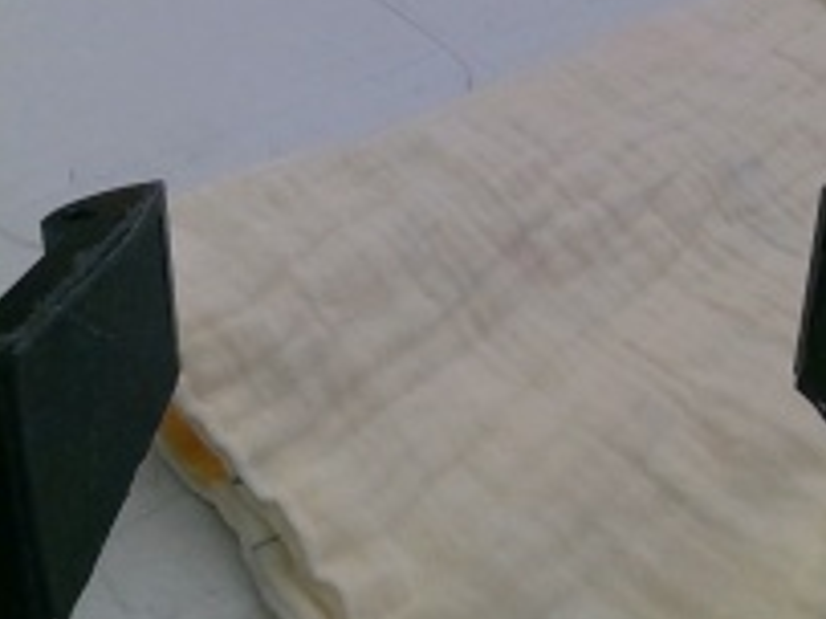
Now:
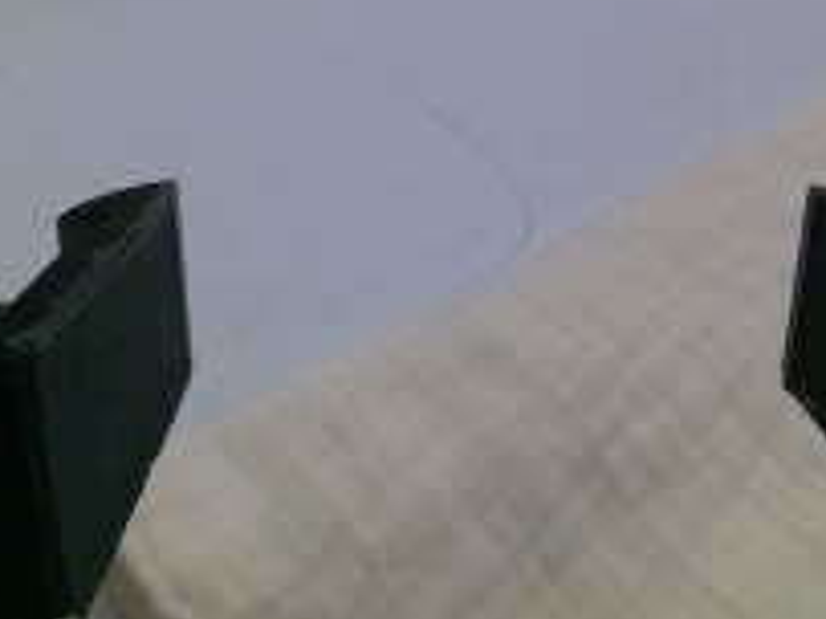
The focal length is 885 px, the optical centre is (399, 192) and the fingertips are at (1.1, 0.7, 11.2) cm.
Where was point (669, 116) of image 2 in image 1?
out of view
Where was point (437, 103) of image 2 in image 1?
out of view
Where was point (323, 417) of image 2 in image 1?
[264, 189]
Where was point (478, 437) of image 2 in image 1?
[412, 213]
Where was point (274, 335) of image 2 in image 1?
[226, 160]
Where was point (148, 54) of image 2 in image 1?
out of view
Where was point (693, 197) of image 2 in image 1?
[622, 52]
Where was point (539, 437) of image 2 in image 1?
[470, 216]
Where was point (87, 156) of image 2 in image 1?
[50, 31]
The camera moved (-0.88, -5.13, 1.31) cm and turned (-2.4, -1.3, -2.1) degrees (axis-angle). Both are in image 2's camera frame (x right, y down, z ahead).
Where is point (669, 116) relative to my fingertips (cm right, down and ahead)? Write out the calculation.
In image 1: out of view, so can't triangulate
Depth by eye: about 29.7 cm
Right of the camera = (x - centre x) * depth / focal length = (669 - 399) * 29.7 / 885 = 9.1 cm
Down from the camera = (y - centre y) * depth / focal length = (116 - 192) * 29.7 / 885 = -2.6 cm
Offset = (right, down, depth) - fingertips = (9.1, -2.6, 29.7) - (1.1, 0.7, 11.2) = (8.0, -3.3, 18.5) cm
Would closing now pinch that exact spot? no
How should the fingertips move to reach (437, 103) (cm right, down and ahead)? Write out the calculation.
In image 1: out of view, so can't triangulate
Depth by eye: about 28.1 cm
Right of the camera = (x - centre x) * depth / focal length = (437 - 399) * 28.1 / 885 = 1.2 cm
Down from the camera = (y - centre y) * depth / focal length = (103 - 192) * 28.1 / 885 = -2.8 cm
Offset = (right, down, depth) - fingertips = (1.2, -2.8, 28.1) - (1.1, 0.7, 11.2) = (0.1, -3.5, 16.9) cm
Would closing now pinch that exact spot? no
